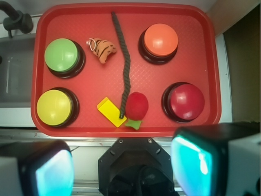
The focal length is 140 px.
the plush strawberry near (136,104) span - 7 cm
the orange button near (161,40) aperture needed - 7 cm
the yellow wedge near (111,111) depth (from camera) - 28 cm
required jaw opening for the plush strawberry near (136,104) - 4 cm
